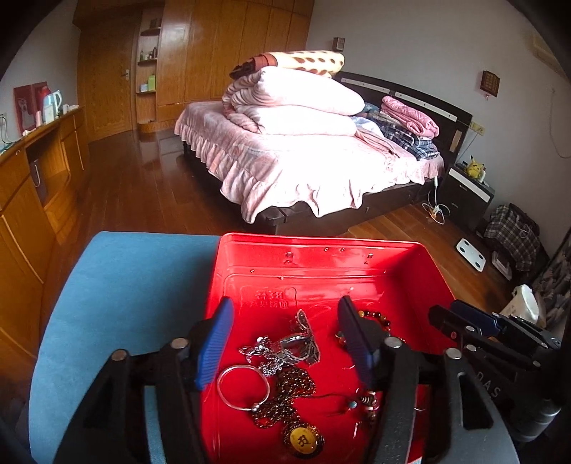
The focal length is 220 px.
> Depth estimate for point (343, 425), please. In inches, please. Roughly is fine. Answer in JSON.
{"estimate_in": 6}
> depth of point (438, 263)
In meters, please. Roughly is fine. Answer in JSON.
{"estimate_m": 1.13}
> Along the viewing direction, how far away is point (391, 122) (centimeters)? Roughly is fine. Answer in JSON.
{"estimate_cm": 132}
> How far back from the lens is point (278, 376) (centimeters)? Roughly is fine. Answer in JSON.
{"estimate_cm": 17}
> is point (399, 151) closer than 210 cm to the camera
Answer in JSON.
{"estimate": true}
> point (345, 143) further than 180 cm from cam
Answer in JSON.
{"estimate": false}
